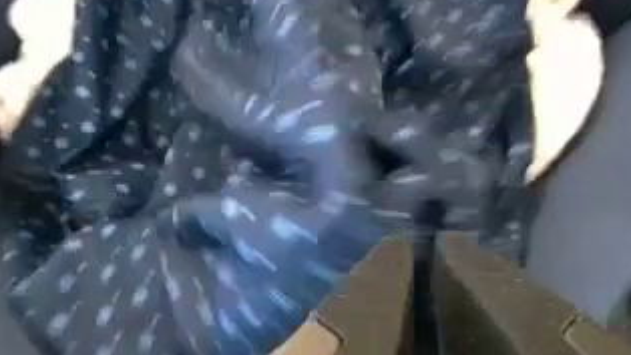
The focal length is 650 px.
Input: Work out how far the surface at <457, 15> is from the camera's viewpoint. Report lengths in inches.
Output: Approximately 11.3in.
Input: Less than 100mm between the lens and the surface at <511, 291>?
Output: Yes.
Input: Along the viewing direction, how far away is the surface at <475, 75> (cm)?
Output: Somewhere near 29.0cm.
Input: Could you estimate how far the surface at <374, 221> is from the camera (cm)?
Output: About 25.3cm.
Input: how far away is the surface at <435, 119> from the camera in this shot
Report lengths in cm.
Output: About 27.9cm.
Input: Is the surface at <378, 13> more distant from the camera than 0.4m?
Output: No.
